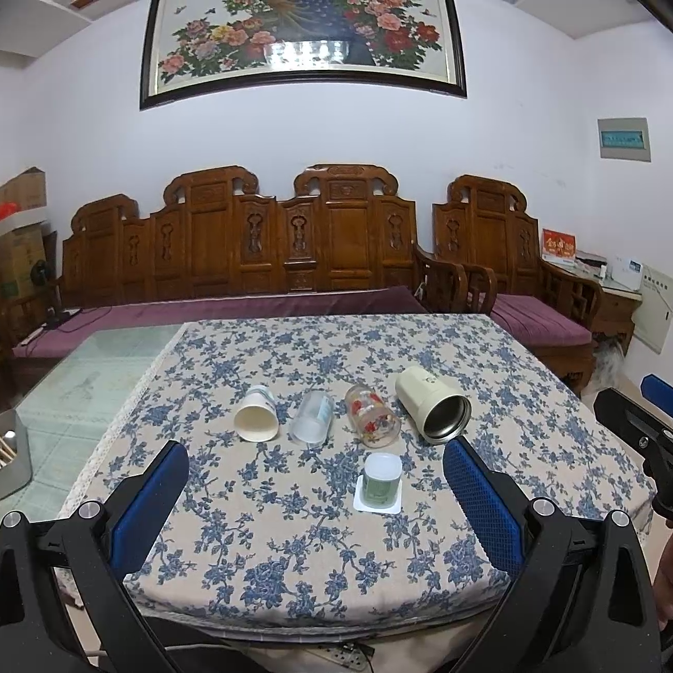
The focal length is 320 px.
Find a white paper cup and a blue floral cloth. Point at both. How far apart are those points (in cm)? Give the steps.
White paper cup: at (255, 417), depth ≈ 48.2 cm
Blue floral cloth: at (264, 550), depth ≈ 32.3 cm
Gap across the image ≈ 14.0 cm
Depth gap = 48.2 - 32.3 = 15.9 cm
Total distance = sqrt(gap across the image^2 + depth gap^2) = sqrt(14.0^2 + 15.9^2) = 21.2 cm
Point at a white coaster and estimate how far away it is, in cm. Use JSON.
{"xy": [359, 506], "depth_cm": 38.3}
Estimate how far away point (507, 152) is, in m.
1.332
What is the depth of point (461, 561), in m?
0.289
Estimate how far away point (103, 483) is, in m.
0.384
